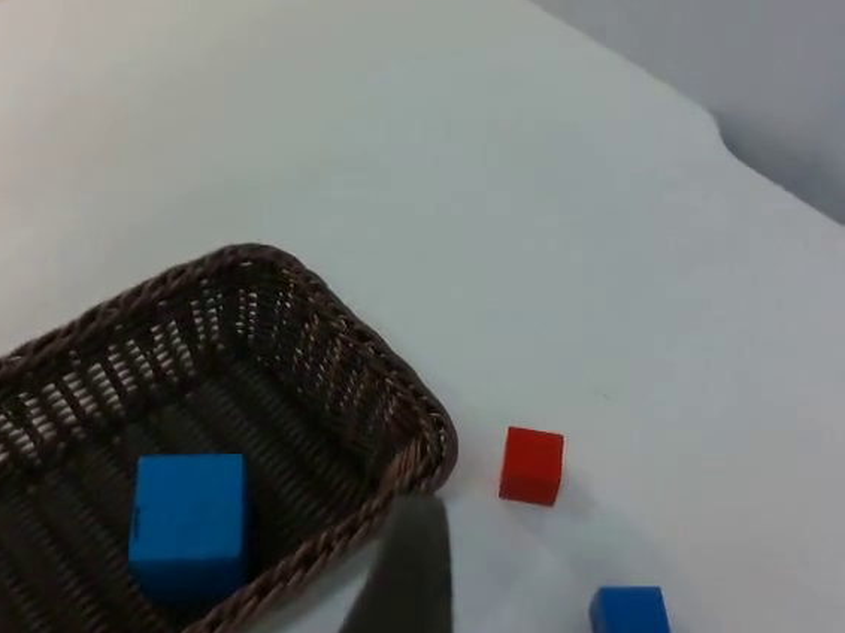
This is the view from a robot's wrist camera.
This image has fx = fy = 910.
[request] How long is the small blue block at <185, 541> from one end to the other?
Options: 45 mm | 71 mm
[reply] 71 mm
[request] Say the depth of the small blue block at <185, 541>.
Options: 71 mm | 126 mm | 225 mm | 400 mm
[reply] 400 mm
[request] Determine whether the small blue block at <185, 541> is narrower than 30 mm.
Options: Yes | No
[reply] No
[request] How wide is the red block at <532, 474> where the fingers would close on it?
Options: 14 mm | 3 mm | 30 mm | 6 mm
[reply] 30 mm
